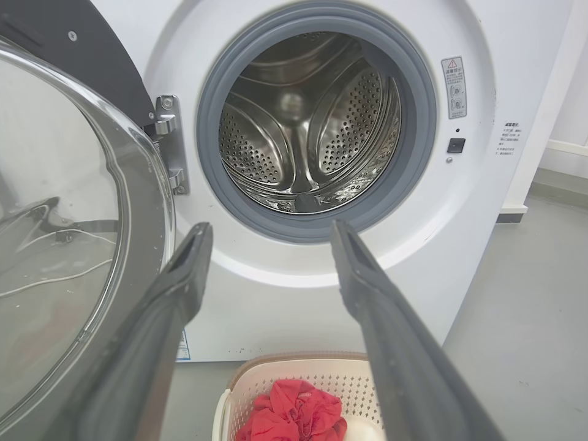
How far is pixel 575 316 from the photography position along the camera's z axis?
2.744 ft

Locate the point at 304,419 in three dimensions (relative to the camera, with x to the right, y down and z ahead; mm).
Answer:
(16, 327, 497)

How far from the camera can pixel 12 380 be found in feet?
0.784

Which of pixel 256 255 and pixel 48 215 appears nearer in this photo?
pixel 48 215

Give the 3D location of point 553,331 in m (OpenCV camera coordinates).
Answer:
(0.668, 0.286, 0.793)

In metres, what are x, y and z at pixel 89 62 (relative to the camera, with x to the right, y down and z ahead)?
(-0.184, -0.143, 0.253)

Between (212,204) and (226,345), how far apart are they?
309 millimetres

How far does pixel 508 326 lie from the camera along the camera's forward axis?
80.2 cm

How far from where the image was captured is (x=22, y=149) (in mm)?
214

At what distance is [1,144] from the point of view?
0.202 meters

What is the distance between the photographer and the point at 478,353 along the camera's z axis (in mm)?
727

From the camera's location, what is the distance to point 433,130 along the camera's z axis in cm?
44.2

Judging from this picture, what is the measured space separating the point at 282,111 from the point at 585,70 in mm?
1651

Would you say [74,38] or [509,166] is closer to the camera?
[74,38]

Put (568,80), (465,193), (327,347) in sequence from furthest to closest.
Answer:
1. (568,80)
2. (327,347)
3. (465,193)

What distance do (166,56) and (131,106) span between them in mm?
101

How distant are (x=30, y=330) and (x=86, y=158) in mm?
159

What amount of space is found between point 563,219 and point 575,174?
584mm

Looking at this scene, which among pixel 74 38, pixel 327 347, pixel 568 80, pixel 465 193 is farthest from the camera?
pixel 568 80

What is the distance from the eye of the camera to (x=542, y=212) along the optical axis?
1363mm

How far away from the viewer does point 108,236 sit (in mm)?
298

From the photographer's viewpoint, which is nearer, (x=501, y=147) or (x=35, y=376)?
(x=35, y=376)

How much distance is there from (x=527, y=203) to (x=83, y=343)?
1762mm
